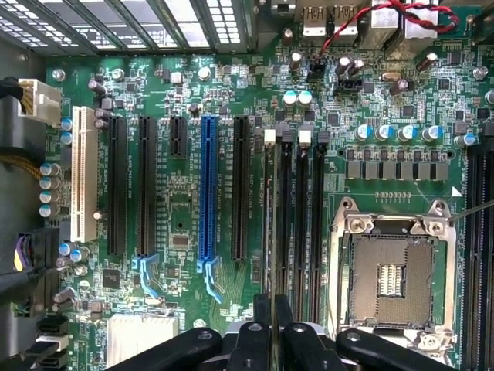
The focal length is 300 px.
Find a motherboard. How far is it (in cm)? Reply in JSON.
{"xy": [224, 179], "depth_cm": 19.9}
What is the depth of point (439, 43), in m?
0.187
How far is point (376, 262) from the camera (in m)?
0.190
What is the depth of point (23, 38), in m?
0.182
